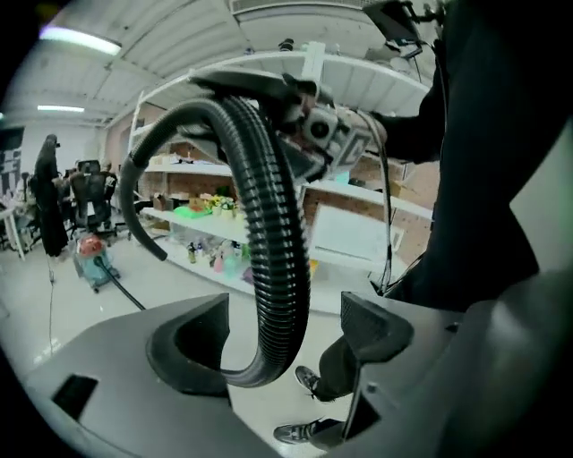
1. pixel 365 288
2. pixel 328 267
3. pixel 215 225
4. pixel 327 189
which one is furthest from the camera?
pixel 328 267

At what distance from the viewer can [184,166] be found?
0.818 meters

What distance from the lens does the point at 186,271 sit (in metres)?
1.218

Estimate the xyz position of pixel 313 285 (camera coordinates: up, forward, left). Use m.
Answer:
(-0.521, 1.161, -0.233)

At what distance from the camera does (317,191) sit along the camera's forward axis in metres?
1.336

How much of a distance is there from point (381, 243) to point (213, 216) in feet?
4.463

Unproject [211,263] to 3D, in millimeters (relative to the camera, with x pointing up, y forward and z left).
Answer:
(-310, 1087, 676)

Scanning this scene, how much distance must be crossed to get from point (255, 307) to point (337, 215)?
0.986 meters

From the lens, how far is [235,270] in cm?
113.5

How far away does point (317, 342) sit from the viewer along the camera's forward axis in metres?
0.813

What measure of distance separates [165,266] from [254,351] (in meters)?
1.311

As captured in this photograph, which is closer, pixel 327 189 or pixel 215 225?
pixel 327 189

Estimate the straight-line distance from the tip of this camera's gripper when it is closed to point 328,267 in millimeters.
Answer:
1510

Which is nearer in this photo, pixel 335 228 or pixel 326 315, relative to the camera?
pixel 335 228

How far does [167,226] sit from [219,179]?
0.954m

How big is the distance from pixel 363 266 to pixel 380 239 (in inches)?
8.17

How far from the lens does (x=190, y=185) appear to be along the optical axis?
5.096 ft

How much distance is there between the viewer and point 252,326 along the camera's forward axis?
86.1 centimetres

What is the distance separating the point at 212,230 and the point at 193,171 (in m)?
0.457

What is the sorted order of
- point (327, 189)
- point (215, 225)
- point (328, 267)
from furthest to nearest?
point (328, 267)
point (215, 225)
point (327, 189)

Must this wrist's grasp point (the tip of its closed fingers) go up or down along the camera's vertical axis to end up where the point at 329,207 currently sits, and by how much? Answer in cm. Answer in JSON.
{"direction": "up", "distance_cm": 18.0}

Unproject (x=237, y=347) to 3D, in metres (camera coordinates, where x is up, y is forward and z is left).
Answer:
(-0.778, 0.683, 0.328)

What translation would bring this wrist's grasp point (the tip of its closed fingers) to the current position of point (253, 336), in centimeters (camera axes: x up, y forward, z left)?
(-70.9, 67.7, 24.8)

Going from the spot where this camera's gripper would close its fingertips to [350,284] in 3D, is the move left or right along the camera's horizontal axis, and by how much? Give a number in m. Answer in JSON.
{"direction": "right", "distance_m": 0.621}

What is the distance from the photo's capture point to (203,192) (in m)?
1.548

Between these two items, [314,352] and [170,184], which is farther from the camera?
[170,184]

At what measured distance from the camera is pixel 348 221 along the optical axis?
775 mm
